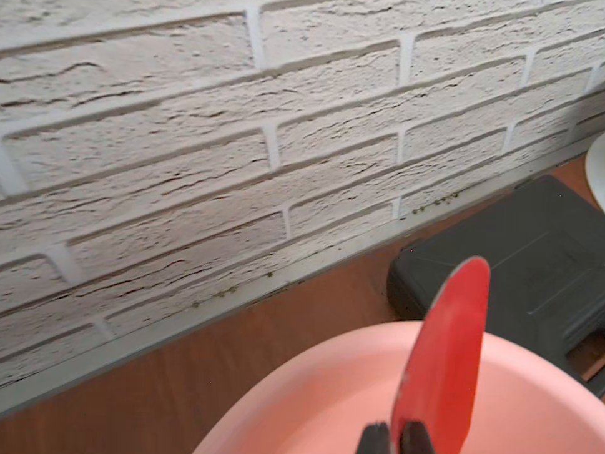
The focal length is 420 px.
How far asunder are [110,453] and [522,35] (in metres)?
0.505

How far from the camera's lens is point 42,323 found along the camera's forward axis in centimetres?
41.2

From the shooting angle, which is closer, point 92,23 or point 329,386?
point 329,386

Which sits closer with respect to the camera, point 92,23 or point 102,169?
point 92,23

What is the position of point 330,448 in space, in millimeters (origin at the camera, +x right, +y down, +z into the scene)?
(18, 112, 238)

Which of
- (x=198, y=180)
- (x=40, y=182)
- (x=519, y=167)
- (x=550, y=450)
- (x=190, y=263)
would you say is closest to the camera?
(x=550, y=450)

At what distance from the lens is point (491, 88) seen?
0.422 m

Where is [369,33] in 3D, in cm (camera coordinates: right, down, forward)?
(5.6, -14.8, 33.0)

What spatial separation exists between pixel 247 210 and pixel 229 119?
9.4 cm

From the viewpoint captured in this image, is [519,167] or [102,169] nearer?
[102,169]

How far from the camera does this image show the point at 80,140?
1.031ft

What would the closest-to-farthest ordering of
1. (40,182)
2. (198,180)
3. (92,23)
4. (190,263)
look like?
1. (92,23)
2. (40,182)
3. (198,180)
4. (190,263)

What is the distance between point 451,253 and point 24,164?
327mm

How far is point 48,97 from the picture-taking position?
0.290 meters

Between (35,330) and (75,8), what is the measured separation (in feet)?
0.863

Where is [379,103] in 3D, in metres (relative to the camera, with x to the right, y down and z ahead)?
(0.074, -0.108, 0.382)

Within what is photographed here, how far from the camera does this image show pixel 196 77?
310 millimetres

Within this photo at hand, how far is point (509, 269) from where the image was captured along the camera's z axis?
0.361 m

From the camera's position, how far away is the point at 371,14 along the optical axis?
0.318 meters

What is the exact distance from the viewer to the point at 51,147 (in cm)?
31.1

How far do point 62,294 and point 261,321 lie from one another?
0.524ft

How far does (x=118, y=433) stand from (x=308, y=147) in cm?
26.1

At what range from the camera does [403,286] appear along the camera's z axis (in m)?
0.368
